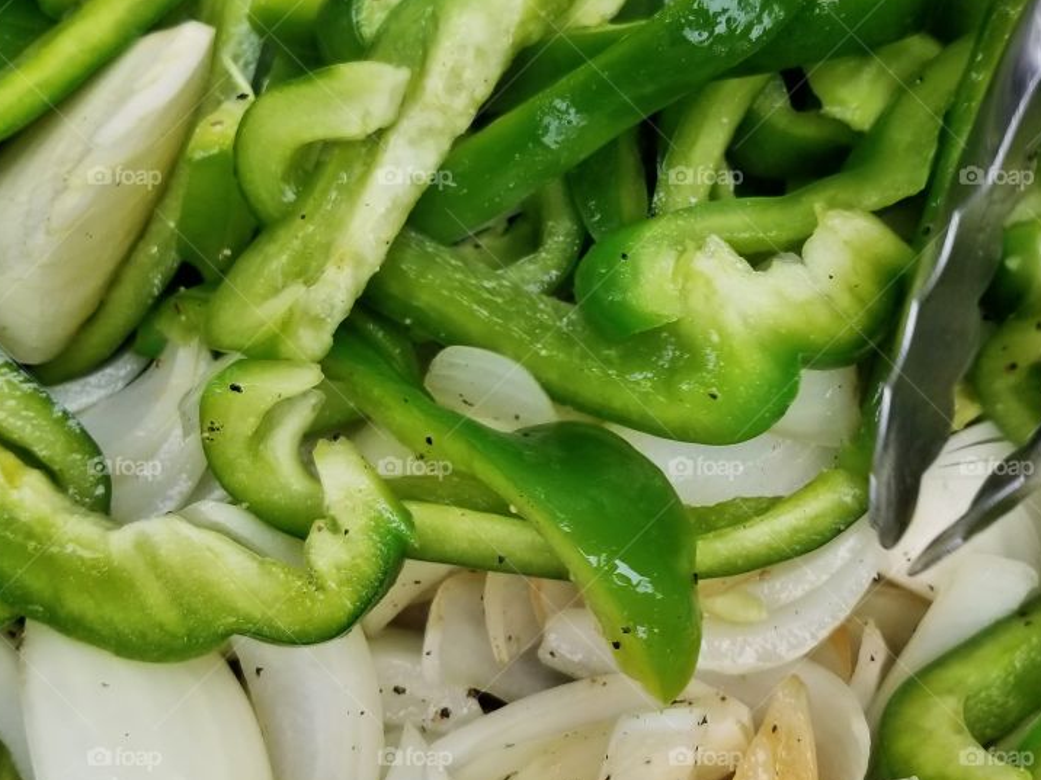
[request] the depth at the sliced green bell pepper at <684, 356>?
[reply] Approx. 14.7 in
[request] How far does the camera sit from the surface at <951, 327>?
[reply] Approx. 14.5 in
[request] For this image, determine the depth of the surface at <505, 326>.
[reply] Approx. 14.9 in
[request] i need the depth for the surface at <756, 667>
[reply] Approx. 14.9 in
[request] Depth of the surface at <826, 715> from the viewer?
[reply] Approx. 14.8 in
